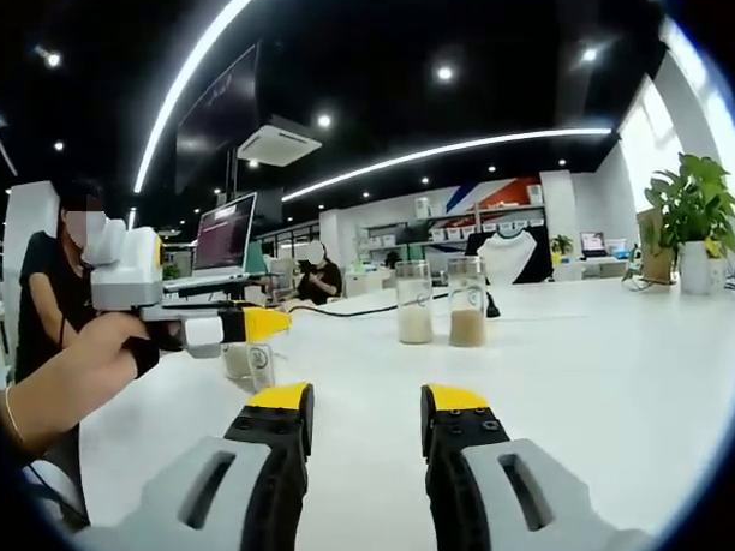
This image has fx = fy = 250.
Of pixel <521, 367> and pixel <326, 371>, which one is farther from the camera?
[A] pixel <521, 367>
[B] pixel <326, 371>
B
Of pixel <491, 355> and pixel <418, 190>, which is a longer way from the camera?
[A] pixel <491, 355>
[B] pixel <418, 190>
B
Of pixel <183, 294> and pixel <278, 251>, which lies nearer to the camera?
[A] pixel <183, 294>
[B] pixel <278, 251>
A
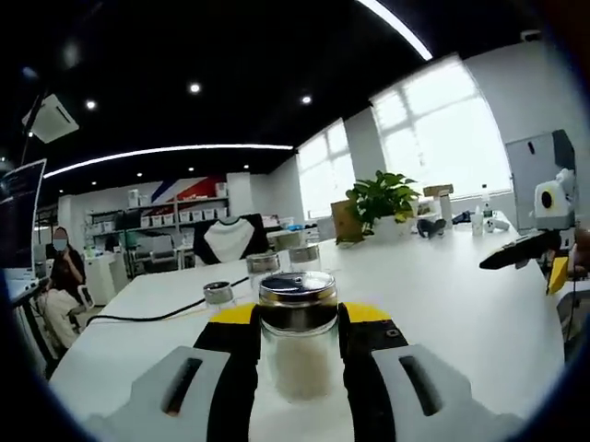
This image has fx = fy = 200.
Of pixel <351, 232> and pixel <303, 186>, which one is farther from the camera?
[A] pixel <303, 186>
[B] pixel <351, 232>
A
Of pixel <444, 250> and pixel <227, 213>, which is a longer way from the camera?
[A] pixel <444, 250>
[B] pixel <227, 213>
B
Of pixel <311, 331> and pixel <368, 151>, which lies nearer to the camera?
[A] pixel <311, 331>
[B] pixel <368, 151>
A
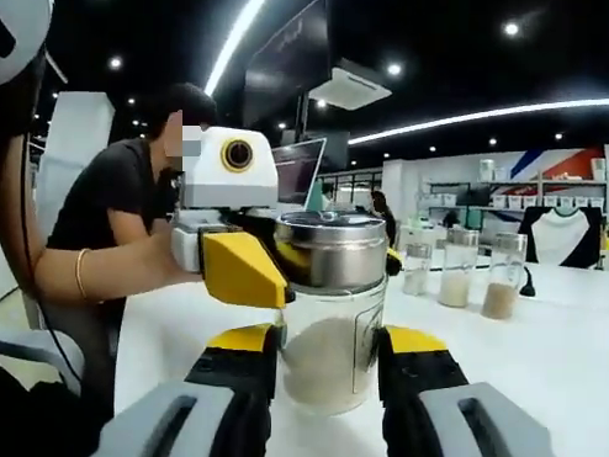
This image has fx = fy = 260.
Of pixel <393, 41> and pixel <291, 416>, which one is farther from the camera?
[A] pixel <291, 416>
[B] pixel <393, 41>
B
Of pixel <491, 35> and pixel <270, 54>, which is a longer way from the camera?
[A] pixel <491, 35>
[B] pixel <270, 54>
A
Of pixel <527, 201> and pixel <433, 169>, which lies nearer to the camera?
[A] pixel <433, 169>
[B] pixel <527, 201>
B
